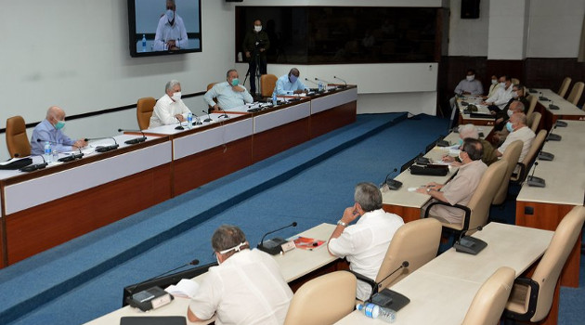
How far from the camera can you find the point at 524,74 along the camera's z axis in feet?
49.0

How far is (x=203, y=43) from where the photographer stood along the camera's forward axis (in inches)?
486

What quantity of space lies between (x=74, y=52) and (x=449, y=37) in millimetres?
8922

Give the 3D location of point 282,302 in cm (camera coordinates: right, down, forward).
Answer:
(-5, 65, 327)

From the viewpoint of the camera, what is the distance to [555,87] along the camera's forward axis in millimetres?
14883

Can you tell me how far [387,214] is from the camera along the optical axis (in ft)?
14.0

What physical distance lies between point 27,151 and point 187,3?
5110 millimetres

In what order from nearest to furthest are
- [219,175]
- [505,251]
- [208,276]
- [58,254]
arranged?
[208,276], [505,251], [58,254], [219,175]

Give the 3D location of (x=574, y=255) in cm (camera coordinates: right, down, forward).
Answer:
(213, 70, 529)

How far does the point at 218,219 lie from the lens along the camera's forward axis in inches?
274

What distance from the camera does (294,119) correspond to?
1019 cm

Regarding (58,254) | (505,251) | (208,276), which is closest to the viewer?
(208,276)

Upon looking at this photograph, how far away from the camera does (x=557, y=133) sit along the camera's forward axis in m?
8.50

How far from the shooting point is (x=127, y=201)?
6598 mm

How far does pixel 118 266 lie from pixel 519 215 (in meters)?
3.20

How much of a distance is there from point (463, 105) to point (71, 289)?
8165 mm

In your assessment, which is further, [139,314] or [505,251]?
[505,251]

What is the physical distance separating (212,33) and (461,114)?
4.70 metres

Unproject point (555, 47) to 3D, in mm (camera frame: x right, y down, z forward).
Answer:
(5574, -2428, 14836)

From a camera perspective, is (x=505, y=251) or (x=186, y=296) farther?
(x=505, y=251)

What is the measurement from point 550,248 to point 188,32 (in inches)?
343

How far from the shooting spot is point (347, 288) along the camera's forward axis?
314 cm

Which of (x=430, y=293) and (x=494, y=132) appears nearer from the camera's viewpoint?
(x=430, y=293)
